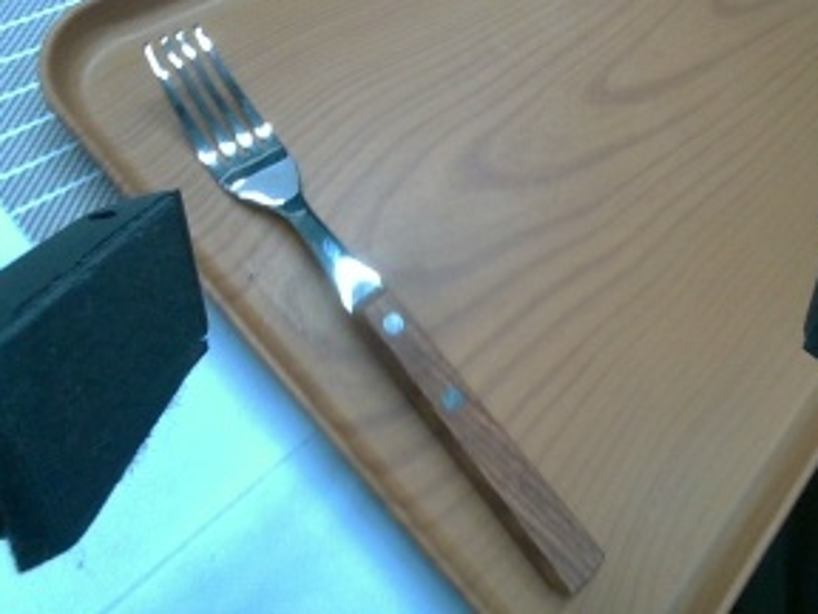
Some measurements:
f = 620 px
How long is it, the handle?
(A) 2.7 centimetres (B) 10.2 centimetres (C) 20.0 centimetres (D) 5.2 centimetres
(B) 10.2 centimetres
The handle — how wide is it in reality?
1.6 centimetres
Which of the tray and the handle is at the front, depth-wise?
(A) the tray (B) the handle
(B) the handle
